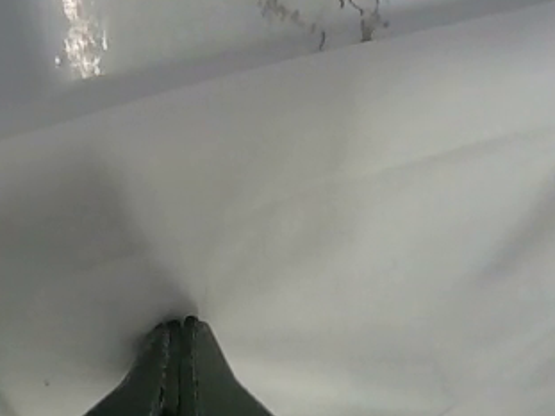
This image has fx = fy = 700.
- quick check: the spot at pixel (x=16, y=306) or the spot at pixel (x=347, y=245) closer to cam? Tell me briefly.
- The spot at pixel (x=16, y=306) sits closer.
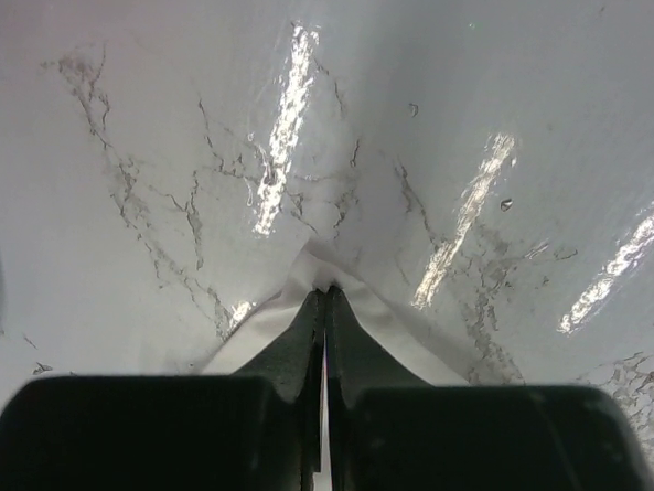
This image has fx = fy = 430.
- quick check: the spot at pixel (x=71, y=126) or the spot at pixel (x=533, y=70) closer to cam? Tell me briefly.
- The spot at pixel (x=533, y=70) sits closer.
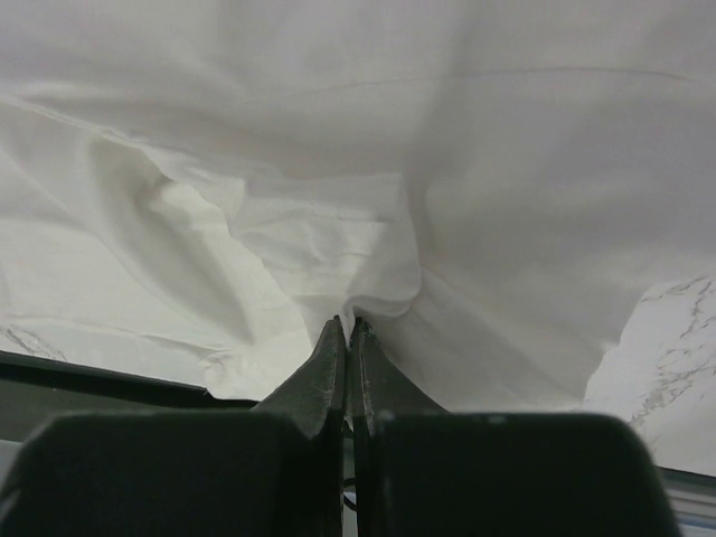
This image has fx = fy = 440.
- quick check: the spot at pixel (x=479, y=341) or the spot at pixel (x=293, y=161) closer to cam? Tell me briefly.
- The spot at pixel (x=293, y=161) sits closer.
